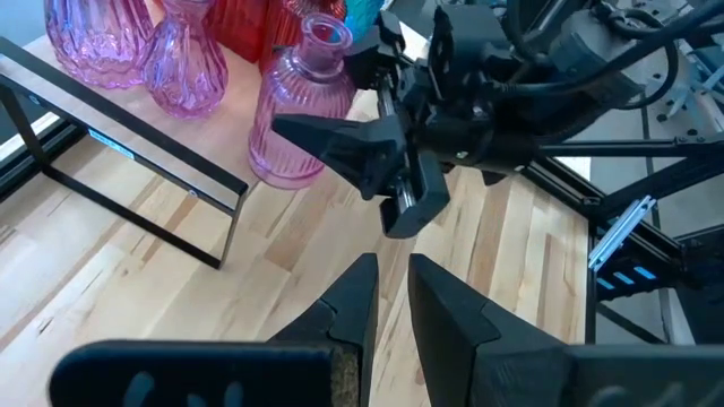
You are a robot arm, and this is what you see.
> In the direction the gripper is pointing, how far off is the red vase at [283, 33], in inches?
approximately 9.6 inches
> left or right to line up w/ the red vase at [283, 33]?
left
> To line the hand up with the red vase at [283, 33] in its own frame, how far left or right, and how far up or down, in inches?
3.1 inches to the left / 3.5 inches up
